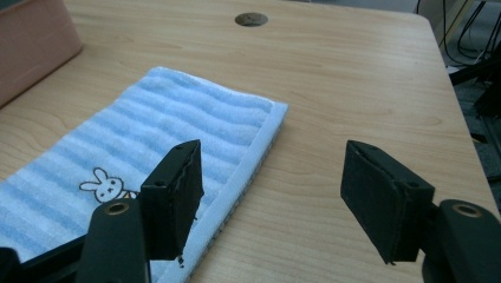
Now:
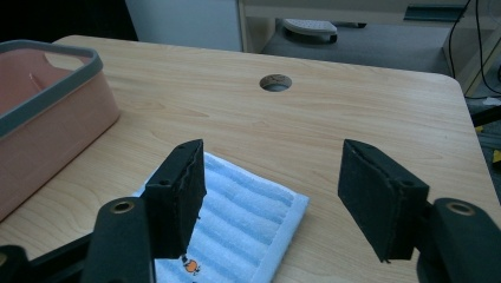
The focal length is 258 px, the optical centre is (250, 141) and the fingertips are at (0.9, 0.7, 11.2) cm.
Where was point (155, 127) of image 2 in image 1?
[123, 58]
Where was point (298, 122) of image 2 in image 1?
[275, 51]
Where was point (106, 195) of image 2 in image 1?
[72, 118]
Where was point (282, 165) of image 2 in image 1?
[260, 87]
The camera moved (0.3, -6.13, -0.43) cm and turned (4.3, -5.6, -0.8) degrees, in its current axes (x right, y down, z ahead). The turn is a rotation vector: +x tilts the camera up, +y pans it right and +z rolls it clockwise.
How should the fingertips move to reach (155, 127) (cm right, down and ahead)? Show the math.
In image 1: (123, 58)
Lens distortion: small
Corrected for the turn = (123, 58) rotated by (-4.3, 5.6, 0.8) degrees = (156, 80)
Disparity in y = 80 − 127 = -47 px
Pixels from centre = 80 − 141 = -61 px
Depth = (focal length × move down − pixels from centre × move ahead) ÷ disparity = (258 × (-6.13) − (-61) × (-0.43)) ÷ (-47) = (-1581.54 − 26.23) ÷ (-47) = -1607.77 ÷ (-47) = 34.2 cm
Right of the camera = (x − centre x) × depth ÷ focal length = (155 − 250) × 34.2 ÷ 258 = -12.6 cm
Down from the camera = (y − centre y) × depth ÷ focal length = (127 − 141) × 34.2 ÷ 258 = -1.9 cm
Offset = (right, down, depth) − fingertips = (-12.6, -1.9, 34.2) − (0.9, 0.7, 11.2) = (-13.5, -2.6, 23.0) cm
If I closed now, would that point be between the fingertips? no
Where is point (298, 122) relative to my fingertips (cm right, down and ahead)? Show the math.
In image 1: (275, 51)
Lens distortion: small
Corrected for the turn = (275, 51) rotated by (-4.3, 5.6, 0.8) degrees = (301, 72)
Disparity in y = 72 − 122 = -50 px
Pixels from centre = 72 − 141 = -69 px
Depth = (focal length × move down − pixels from centre × move ahead) ÷ disparity = (258 × (-6.13) − (-69) × (-0.43)) ÷ (-50) = (-1581.54 − 29.67) ÷ (-50) = -1611.21 ÷ (-50) = 32.2 cm
Right of the camera = (x − centre x) × depth ÷ focal length = (298 − 250) × 32.2 ÷ 258 = 6.0 cm
Down from the camera = (y − centre y) × depth ÷ focal length = (122 − 141) × 32.2 ÷ 258 = -2.4 cm
Offset = (right, down, depth) − fingertips = (6.0, -2.4, 32.2) − (0.9, 0.7, 11.2) = (5.1, -3.1, 21.0) cm
If I closed now, would that point be between the fingertips? no
